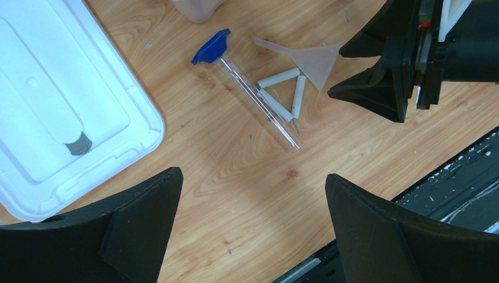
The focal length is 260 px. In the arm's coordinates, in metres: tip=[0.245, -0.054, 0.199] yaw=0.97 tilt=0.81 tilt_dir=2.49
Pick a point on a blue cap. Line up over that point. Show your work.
Blue cap: at (210, 52)
Where the gripper would land: (246, 148)
Gap right in the picture ≈ -0.044 m
Gap up in the picture ≈ 0.110 m
Picture right, in the arm's axes = (cos(yaw), sin(yaw)) = (cos(0.97), sin(0.97)) = (0.565, 0.825)
Picture up, in the arm's axes = (-sin(yaw), cos(yaw)) = (-0.825, 0.565)
Move = gap right × picture right + gap up × picture up = -0.044 × (0.565, 0.825) + 0.110 × (-0.825, 0.565) = (-0.116, 0.026) m
New position = tip + move = (0.245, -0.054) + (-0.116, 0.026) = (0.129, -0.028) m
Length of the move = √((-0.116)² + 0.026²) = 0.119 m
Lined up to begin with (within 0.02 m)? 0.119 ≥ 0.02, so no
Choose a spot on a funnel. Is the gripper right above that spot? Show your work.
Funnel: at (314, 59)
Where the gripper would land: (246, 148)
Gap right in the picture ≈ 0.086 m
Gap up in the picture ≈ 0.118 m
Picture right, in the arm's axes = (cos(yaw), sin(yaw)) = (cos(0.97), sin(0.97)) = (0.565, 0.825)
Picture up, in the arm's axes = (-sin(yaw), cos(yaw)) = (-0.825, 0.565)
Move = gap right × picture right + gap up × picture up = 0.086 × (0.565, 0.825) + 0.118 × (-0.825, 0.565) = (-0.049, 0.138) m
New position = tip + move = (0.245, -0.054) + (-0.049, 0.138) = (0.196, 0.084) m
Length of the move = √((-0.049)² + 0.138²) = 0.146 m
Lined up (within 0.02 m)? 0.146 ≥ 0.02, so no
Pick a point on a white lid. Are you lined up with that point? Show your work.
White lid: at (72, 91)
Where the gripper would land: (246, 148)
Gap right in the picture ≈ -0.218 m
Gap up in the picture ≈ 0.067 m
Picture right, in the arm's axes = (cos(yaw), sin(yaw)) = (cos(0.97), sin(0.97)) = (0.565, 0.825)
Picture up, in the arm's axes = (-sin(yaw), cos(yaw)) = (-0.825, 0.565)
Move = gap right × picture right + gap up × picture up = -0.218 × (0.565, 0.825) + 0.067 × (-0.825, 0.565) = (-0.178, -0.142) m
New position = tip + move = (0.245, -0.054) + (-0.178, -0.142) = (0.067, -0.196) m
Length of the move = √((-0.178)² + (-0.142)²) = 0.228 m
Lined up (within 0.02 m)? 0.228 ≥ 0.02, so no
